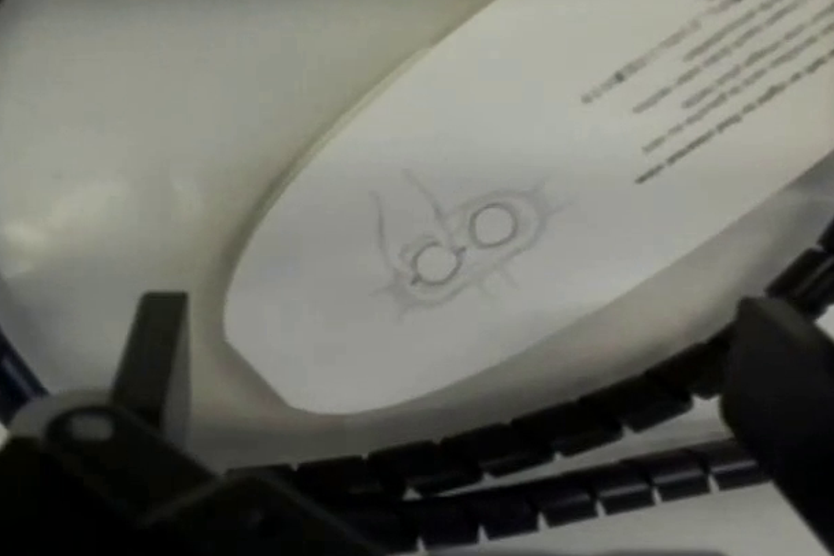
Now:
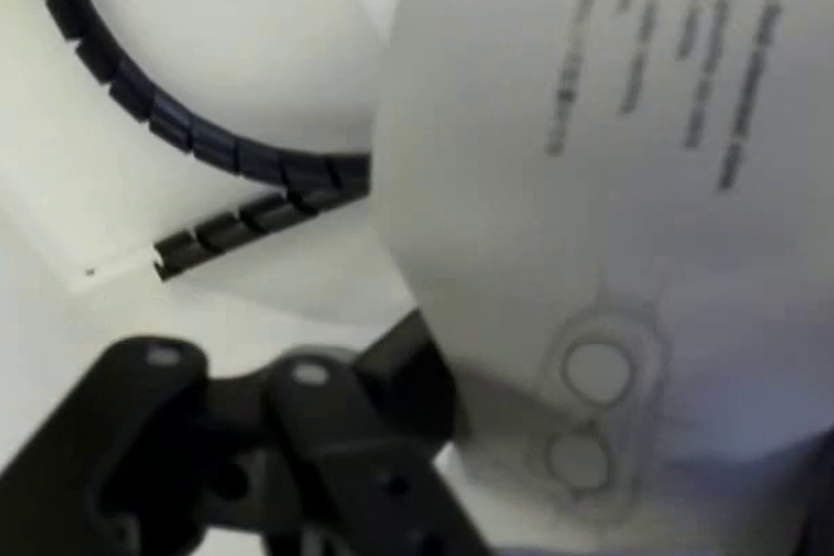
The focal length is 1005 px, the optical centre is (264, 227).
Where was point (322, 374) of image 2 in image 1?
on the gripper
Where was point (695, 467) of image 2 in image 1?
on the gripper
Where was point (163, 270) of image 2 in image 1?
out of view
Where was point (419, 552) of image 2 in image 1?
on the gripper
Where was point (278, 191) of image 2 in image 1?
hidden
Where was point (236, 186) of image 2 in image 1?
hidden
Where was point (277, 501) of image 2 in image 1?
on the gripper
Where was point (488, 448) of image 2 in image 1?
on the gripper
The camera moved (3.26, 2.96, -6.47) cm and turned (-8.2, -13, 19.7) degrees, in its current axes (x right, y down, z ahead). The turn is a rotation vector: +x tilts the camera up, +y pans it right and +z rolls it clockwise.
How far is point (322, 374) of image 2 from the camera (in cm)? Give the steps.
Same point in image 1: it moves with the camera, so can't triangulate
Depth ≈ 12.4 cm
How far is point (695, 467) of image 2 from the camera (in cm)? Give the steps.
Same point in image 1: it moves with the camera, so can't triangulate
Depth ≈ 10.0 cm
